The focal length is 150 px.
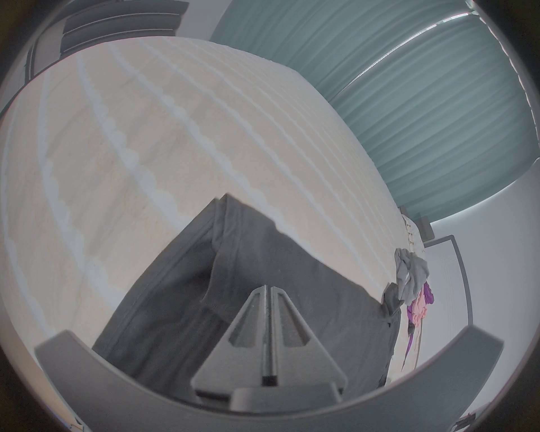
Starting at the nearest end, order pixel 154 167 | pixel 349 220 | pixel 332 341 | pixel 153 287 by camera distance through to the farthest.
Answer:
pixel 153 287 → pixel 154 167 → pixel 332 341 → pixel 349 220

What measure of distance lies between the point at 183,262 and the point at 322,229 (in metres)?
0.186

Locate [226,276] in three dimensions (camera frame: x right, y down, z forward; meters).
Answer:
(-0.032, 0.045, 0.104)

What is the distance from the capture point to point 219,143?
156mm

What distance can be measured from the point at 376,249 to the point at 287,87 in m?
0.603

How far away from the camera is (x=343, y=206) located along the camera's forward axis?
284 millimetres

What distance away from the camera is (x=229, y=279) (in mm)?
105

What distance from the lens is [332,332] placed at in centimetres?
14.1

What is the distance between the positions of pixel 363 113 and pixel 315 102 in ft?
2.709

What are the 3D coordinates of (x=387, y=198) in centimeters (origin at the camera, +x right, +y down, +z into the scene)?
(72.2, -10.9, 73.6)

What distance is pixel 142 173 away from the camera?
9.9 cm

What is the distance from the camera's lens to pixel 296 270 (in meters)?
0.145

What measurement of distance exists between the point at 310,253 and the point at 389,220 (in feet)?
2.178

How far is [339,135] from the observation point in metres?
0.528

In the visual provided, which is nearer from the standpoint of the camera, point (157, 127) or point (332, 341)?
point (157, 127)

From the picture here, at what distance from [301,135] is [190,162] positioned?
0.255 meters

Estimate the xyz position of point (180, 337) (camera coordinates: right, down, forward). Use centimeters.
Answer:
(-6.2, 8.4, 7.3)

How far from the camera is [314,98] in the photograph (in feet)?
1.980

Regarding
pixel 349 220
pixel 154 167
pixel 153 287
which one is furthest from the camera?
pixel 349 220

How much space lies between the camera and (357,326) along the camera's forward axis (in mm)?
173

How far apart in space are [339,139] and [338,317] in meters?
0.574

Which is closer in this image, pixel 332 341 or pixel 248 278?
pixel 248 278

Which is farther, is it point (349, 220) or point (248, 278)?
point (349, 220)
